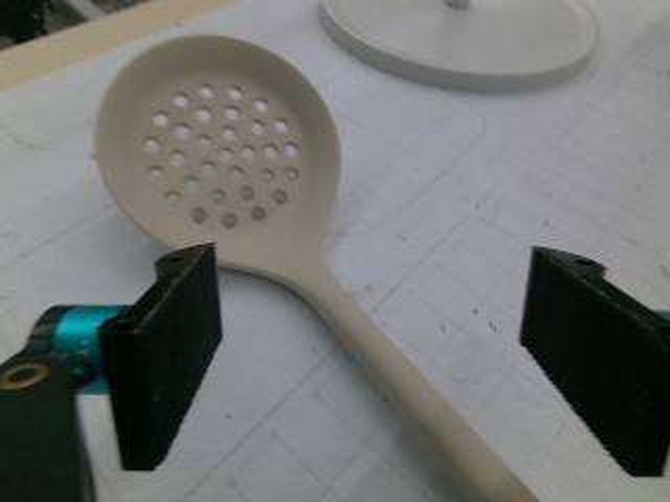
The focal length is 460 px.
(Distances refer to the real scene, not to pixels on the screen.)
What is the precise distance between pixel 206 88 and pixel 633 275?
213 millimetres

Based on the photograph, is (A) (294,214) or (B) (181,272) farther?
(A) (294,214)

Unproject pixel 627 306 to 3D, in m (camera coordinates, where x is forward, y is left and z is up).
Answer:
(0.077, -0.049, -0.009)

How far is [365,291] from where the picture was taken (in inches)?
7.61

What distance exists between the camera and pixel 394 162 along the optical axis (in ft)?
0.81

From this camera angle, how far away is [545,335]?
3.87 inches

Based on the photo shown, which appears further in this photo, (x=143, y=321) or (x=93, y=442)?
(x=93, y=442)

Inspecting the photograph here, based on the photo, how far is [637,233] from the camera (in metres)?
0.23

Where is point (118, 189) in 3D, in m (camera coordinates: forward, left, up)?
(0.178, 0.086, 0.024)

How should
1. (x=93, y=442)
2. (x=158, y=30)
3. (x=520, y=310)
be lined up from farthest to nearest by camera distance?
(x=158, y=30)
(x=520, y=310)
(x=93, y=442)

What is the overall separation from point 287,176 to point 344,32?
15.9 centimetres

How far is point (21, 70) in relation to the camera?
289 mm

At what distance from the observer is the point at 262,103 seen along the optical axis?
0.21m

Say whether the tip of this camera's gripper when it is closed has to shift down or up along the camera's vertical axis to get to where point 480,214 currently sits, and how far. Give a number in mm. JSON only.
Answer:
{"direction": "up", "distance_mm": 26}

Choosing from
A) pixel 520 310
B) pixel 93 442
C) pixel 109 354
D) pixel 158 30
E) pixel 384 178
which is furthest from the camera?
pixel 158 30

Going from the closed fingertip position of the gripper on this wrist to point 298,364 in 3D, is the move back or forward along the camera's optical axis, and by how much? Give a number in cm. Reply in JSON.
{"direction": "forward", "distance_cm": 5.7}

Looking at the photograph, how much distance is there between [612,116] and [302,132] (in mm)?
207

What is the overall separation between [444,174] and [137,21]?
262 millimetres

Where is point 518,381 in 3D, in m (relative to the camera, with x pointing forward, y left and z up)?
(0.172, -0.069, -0.049)

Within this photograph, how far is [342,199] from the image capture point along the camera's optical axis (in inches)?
8.96

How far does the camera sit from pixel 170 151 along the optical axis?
19.6 centimetres

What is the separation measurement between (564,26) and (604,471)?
0.31 meters

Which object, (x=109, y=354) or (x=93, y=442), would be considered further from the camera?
(x=93, y=442)

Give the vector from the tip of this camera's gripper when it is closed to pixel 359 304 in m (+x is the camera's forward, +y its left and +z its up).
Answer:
(0.075, -0.002, -0.015)

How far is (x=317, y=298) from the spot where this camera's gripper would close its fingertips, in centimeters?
7.2

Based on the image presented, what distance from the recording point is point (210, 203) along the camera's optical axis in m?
0.20

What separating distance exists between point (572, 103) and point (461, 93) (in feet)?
0.24
